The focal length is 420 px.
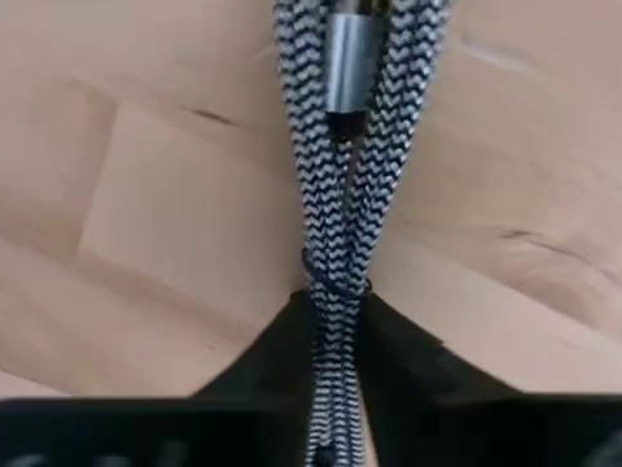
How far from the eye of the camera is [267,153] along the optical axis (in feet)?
0.30

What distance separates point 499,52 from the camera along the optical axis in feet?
0.27

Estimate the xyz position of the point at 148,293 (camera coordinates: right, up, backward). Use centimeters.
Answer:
(-4.1, -1.5, -10.6)

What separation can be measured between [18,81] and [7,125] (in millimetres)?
10

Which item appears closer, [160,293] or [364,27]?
[364,27]

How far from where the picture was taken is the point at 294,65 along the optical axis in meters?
0.07

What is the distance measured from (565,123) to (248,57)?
0.07 m

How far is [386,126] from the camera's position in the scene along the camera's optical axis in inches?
3.09

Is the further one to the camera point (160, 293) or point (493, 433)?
point (160, 293)

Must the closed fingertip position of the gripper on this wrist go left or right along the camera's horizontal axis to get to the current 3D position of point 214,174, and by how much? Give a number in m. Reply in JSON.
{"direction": "left", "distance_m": 0.028}

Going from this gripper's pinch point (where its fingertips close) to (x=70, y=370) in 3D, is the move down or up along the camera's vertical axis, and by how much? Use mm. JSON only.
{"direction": "down", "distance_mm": 19}

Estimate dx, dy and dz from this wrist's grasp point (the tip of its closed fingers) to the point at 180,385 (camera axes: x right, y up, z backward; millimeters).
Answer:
(-44, -23, -8)

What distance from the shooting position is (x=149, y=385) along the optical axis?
0.12m

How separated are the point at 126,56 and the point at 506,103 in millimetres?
76

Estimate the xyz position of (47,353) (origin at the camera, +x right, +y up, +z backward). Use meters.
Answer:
(-0.073, -0.033, -0.115)

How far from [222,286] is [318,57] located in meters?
0.06

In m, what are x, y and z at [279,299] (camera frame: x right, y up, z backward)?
(-0.008, -0.016, -0.105)

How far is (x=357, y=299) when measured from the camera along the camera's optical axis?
0.09 meters

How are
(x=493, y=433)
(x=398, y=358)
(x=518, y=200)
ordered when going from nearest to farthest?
(x=493, y=433) < (x=398, y=358) < (x=518, y=200)

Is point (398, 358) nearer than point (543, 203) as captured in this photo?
Yes

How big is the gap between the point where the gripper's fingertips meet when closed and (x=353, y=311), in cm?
1.5

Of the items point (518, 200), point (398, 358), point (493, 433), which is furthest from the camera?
point (518, 200)

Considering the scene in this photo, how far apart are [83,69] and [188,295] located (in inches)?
2.17

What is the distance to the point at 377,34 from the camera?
0.247ft

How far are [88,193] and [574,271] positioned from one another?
0.11 meters

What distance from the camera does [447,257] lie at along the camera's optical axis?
9.9 centimetres

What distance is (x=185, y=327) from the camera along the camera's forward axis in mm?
109
